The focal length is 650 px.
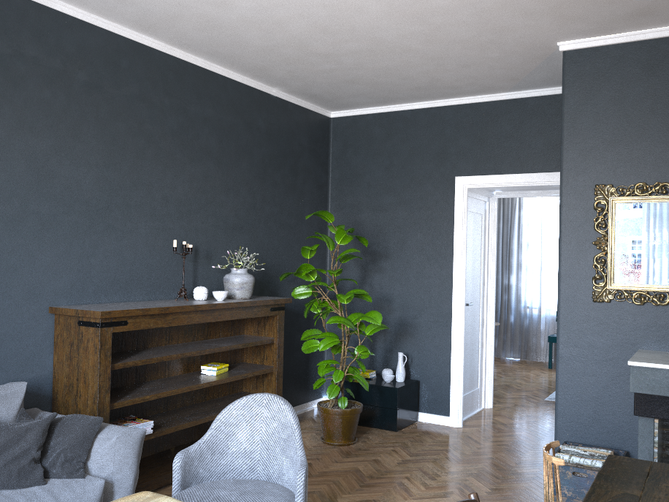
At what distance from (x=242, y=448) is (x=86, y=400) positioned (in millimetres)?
1100

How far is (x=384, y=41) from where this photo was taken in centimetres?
446

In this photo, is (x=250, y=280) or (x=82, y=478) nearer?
(x=82, y=478)

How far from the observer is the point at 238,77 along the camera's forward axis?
5349 millimetres

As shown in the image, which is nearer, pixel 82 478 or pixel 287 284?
pixel 82 478

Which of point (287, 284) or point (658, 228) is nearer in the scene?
point (658, 228)

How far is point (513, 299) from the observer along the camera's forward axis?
33.6ft

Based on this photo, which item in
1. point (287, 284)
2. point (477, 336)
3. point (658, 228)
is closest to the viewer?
point (658, 228)

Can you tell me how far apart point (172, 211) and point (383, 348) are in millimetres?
2602

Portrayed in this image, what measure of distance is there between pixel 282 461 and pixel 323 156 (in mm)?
3972

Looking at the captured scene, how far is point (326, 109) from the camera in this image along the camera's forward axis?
21.4ft

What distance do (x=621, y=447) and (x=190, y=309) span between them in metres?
2.92

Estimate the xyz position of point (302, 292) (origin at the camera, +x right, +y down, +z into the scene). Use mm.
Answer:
(-270, 353, 5494)

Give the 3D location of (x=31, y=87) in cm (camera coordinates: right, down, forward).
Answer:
(-176, -95, 373)

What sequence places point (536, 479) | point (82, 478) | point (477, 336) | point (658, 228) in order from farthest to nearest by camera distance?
1. point (477, 336)
2. point (536, 479)
3. point (658, 228)
4. point (82, 478)

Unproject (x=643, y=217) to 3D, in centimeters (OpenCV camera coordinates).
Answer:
(196, -21, 413)

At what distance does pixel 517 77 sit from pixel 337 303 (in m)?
2.36

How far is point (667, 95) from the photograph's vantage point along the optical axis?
4098 mm

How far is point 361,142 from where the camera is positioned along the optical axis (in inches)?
255

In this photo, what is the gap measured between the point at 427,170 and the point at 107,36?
10.2 ft

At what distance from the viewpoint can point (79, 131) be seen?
4016 mm

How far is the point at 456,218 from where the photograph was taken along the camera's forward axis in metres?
5.92

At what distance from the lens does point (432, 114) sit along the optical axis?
6103mm
